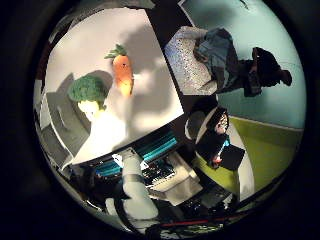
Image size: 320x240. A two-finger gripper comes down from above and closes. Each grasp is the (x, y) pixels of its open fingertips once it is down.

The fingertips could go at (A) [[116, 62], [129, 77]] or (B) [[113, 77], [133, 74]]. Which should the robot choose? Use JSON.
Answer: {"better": "B", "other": "too_narrow"}

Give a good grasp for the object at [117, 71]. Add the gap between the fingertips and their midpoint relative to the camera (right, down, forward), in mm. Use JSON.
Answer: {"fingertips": [[113, 79], [134, 73]], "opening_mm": 84, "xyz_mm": [-166, -94, 237]}

